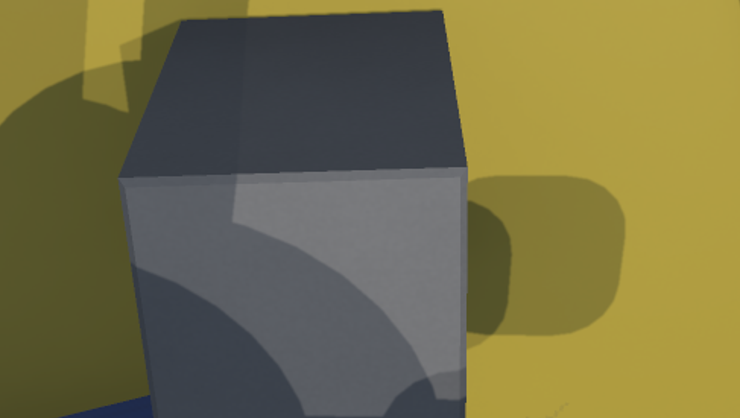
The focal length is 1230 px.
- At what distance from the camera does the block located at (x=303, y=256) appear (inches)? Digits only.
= 5.6
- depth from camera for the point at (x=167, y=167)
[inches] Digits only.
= 5.5
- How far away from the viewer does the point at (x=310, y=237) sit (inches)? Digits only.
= 5.5
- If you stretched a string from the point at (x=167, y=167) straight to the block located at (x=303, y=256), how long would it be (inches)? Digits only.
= 0.7
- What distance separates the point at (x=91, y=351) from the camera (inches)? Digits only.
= 8.5
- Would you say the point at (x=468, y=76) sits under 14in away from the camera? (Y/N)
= Y.
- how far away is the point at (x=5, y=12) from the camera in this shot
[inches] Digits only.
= 7.3
